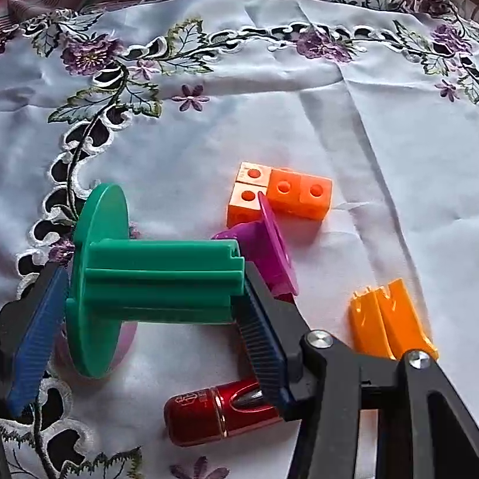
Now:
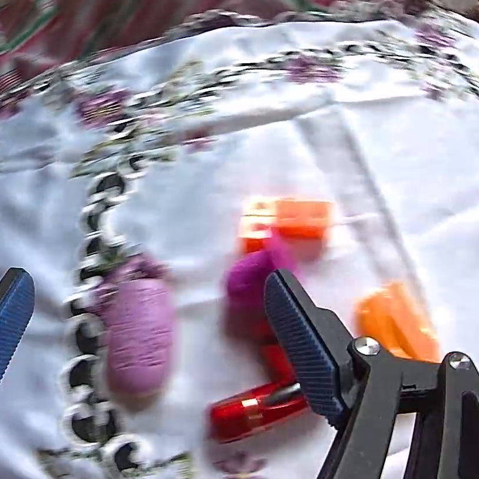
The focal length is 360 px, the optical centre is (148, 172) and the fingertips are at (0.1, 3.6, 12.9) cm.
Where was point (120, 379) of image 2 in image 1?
[69, 354]
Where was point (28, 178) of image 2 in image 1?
[1, 120]
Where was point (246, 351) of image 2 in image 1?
[218, 339]
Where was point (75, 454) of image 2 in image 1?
[6, 435]
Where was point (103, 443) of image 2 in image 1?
[39, 426]
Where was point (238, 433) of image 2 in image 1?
[198, 436]
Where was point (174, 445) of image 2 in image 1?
[123, 440]
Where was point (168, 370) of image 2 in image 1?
[126, 350]
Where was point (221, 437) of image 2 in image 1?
[178, 438]
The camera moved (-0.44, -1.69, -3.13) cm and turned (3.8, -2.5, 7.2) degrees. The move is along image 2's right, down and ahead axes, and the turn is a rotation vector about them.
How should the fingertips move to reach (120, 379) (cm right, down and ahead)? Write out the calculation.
Match in image 1: (69, 354)
Lens distortion: too large to triangulate
Estimated depth: about 18.1 cm
Right of the camera: about -1.6 cm
Down from the camera: about 11.8 cm
Offset = (right, down, depth) - fingertips = (-1.6, 11.8, 18.1) - (0.1, 3.6, 12.9) = (-1.7, 8.2, 5.2) cm
Between the fingers? no
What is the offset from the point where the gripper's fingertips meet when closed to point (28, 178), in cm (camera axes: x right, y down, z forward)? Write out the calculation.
Match in image 1: (1, 120)
Lens distortion: too large to triangulate
Estimated depth: about 33.7 cm
Right of the camera: about -11.6 cm
Down from the camera: about 0.7 cm
Offset = (right, down, depth) - fingertips = (-11.6, 0.7, 33.7) - (0.1, 3.6, 12.9) = (-11.7, -2.9, 20.8) cm
Between the fingers? no
